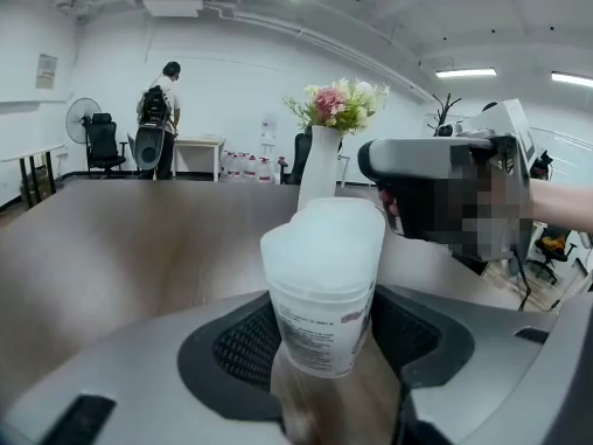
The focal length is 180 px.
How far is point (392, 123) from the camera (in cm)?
394.2
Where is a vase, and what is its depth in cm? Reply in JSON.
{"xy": [318, 180], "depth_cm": 39.4}
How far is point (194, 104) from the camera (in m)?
2.246
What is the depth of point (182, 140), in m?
1.789
